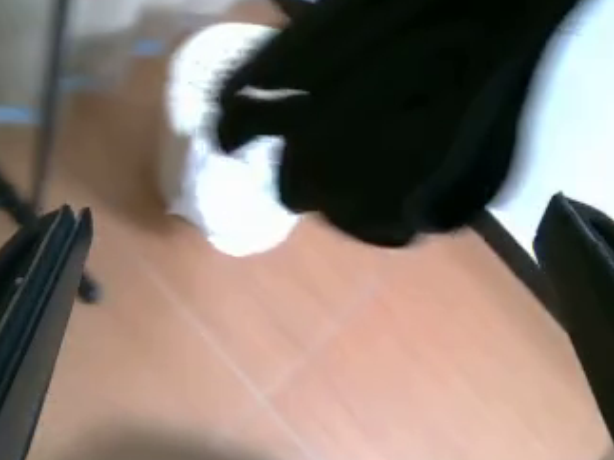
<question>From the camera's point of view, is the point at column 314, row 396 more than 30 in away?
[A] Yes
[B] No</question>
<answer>A</answer>
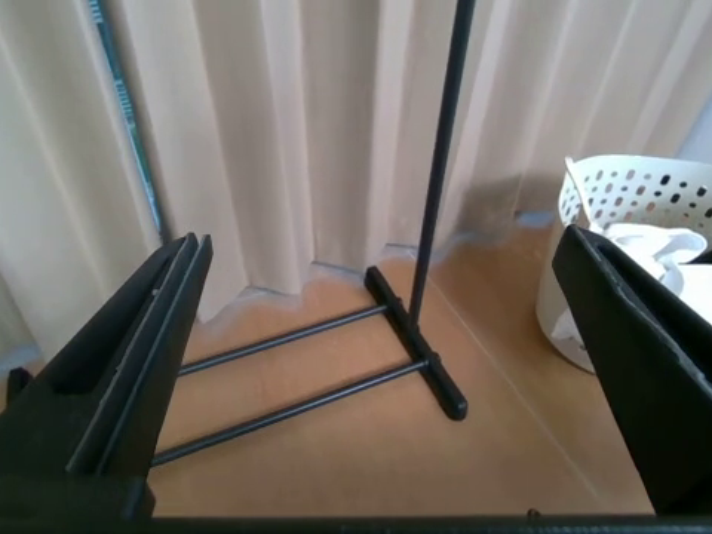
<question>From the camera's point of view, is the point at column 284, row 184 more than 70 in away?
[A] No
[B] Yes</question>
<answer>A</answer>
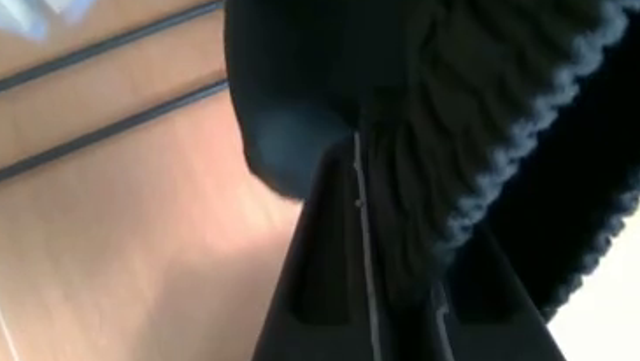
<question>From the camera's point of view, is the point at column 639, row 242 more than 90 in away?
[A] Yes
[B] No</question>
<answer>B</answer>
